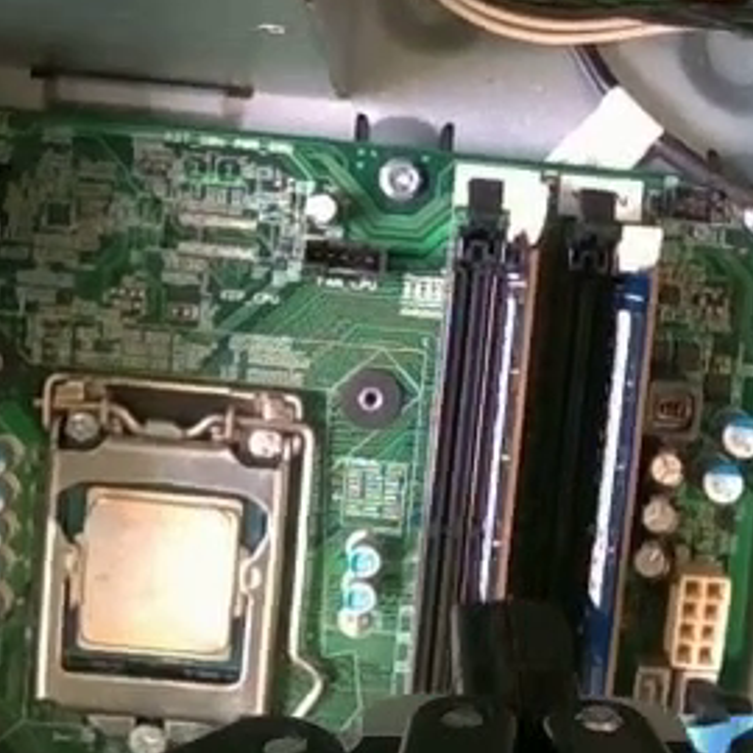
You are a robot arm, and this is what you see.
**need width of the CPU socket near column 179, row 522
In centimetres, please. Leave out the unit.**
5.0

